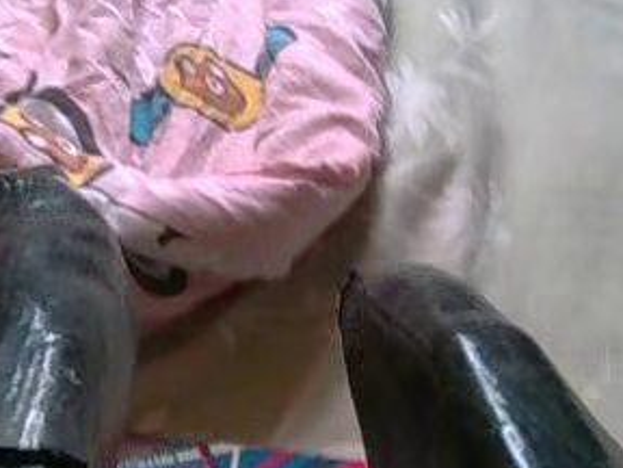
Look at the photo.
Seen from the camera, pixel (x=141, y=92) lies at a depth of 0.510 m.
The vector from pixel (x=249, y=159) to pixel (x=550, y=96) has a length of 0.222 m.
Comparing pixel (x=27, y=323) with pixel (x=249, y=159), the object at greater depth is pixel (x=249, y=159).
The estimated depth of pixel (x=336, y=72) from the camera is 0.505 m.
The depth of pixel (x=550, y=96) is 0.566 m.
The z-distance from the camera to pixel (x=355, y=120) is 0.466 m.
